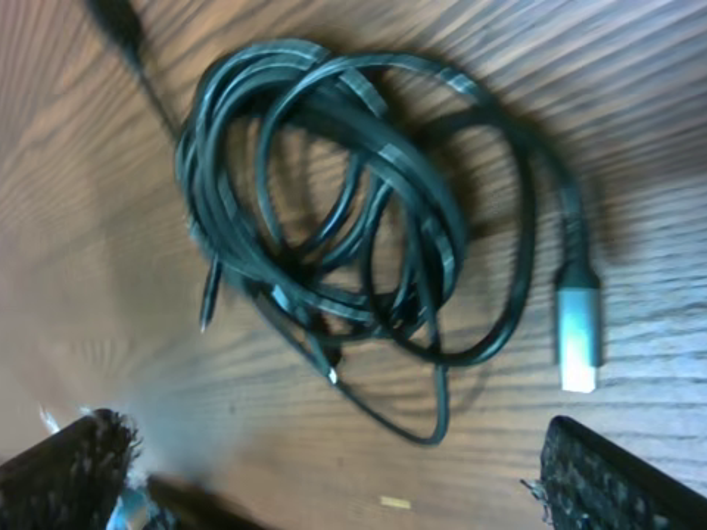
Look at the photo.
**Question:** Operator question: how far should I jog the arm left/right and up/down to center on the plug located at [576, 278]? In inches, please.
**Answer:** 2.1 inches to the right, 0.9 inches up

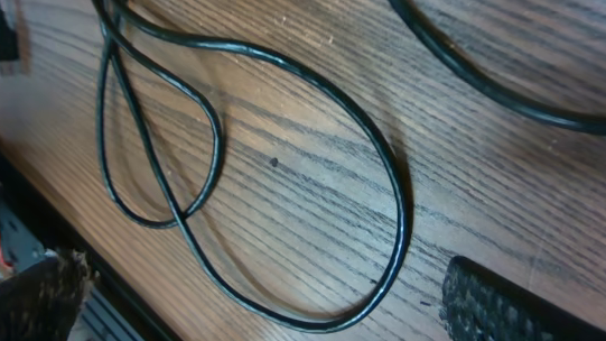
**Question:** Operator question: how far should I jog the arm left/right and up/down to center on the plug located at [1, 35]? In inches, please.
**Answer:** 7.8 inches to the left, 1.2 inches up

